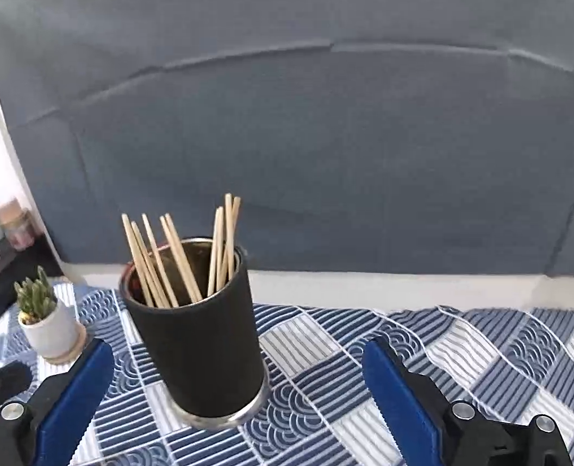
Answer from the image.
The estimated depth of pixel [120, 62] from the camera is 36 cm.
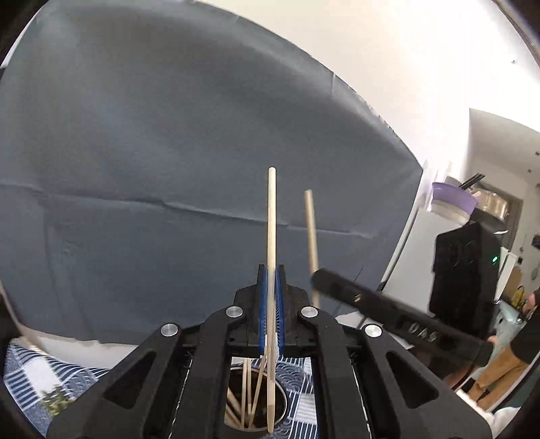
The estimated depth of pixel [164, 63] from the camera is 18 cm.
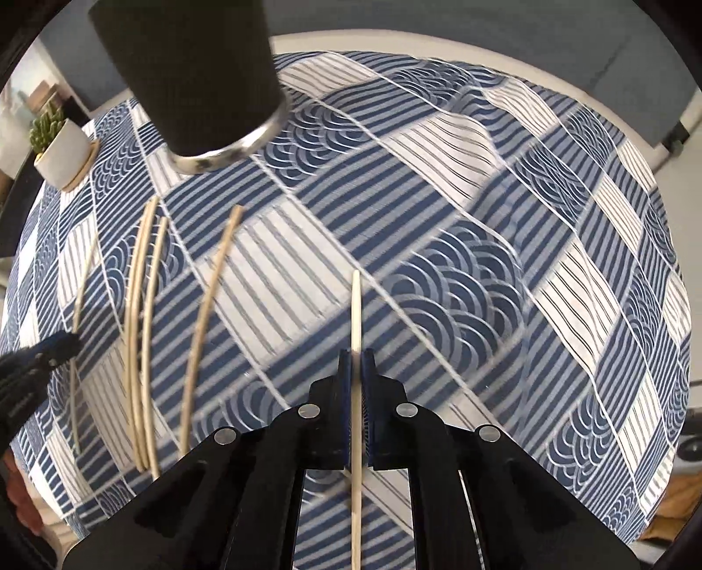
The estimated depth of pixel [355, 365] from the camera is 13 cm.
